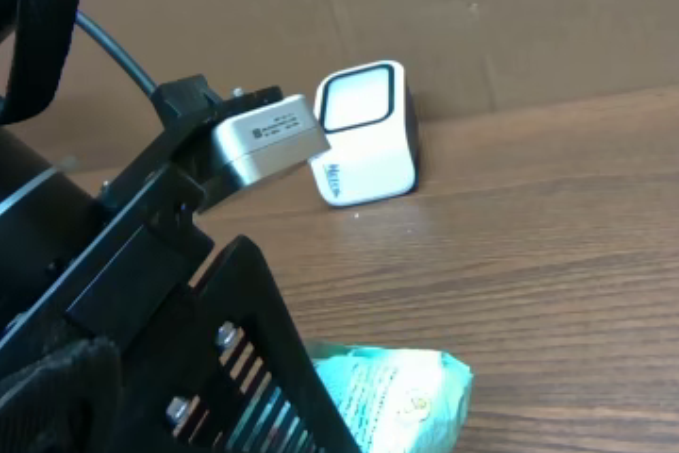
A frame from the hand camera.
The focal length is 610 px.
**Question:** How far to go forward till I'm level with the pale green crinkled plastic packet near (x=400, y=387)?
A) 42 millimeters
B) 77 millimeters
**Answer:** B)

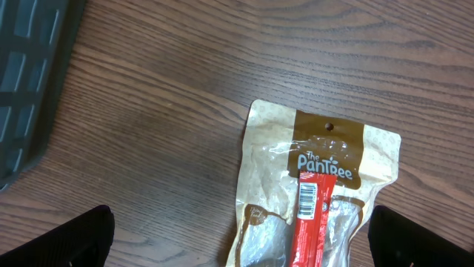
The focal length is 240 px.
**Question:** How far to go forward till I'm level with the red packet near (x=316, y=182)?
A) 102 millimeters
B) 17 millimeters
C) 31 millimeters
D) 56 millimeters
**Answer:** A)

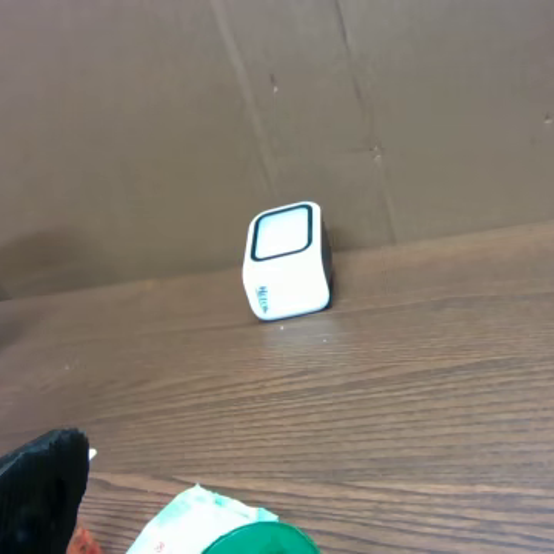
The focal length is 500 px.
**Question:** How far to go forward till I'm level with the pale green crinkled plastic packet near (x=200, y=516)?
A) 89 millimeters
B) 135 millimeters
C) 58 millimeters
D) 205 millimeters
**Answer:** B)

